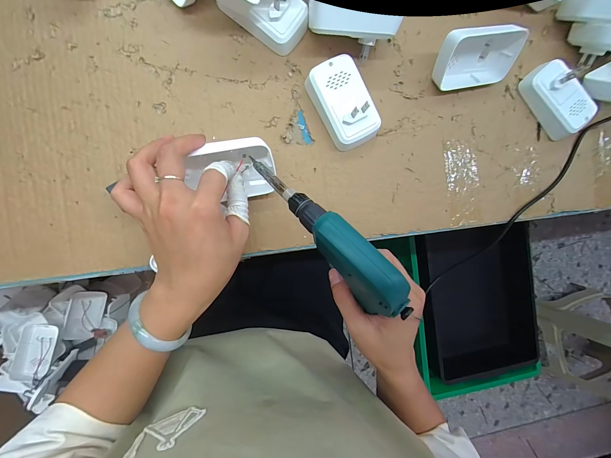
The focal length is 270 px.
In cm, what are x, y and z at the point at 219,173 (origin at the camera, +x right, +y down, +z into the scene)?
(-7.3, -4.7, 23.3)

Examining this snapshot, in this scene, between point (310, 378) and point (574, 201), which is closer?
point (310, 378)

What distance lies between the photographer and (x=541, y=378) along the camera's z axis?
124.5 cm

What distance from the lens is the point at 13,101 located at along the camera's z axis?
273mm

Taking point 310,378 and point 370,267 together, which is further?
point 310,378

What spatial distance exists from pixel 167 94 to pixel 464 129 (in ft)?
1.162

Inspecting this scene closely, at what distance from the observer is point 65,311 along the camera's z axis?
1.757ft

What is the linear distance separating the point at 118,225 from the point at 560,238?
1613 millimetres

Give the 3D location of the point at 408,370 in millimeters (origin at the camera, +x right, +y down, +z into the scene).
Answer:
(107, 147, 280)

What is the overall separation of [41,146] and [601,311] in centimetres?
198.9

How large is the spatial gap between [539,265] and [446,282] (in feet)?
1.889

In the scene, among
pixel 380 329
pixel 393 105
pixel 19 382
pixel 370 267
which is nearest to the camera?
pixel 370 267

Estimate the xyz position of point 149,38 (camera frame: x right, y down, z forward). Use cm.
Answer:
(-16.5, -20.2, 29.3)

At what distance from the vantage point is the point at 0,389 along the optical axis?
1.638 ft

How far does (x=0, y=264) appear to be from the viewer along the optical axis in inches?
10.70

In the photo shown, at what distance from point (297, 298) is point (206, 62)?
0.372m

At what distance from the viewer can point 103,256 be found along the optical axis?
0.286 metres

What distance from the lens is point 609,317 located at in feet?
3.985

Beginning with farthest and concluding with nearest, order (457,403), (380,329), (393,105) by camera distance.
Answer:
(457,403) → (393,105) → (380,329)

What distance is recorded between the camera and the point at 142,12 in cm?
29.2

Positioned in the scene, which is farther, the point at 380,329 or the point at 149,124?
the point at 149,124

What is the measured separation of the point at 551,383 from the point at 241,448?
5.434 ft

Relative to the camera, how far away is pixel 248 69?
0.307 meters
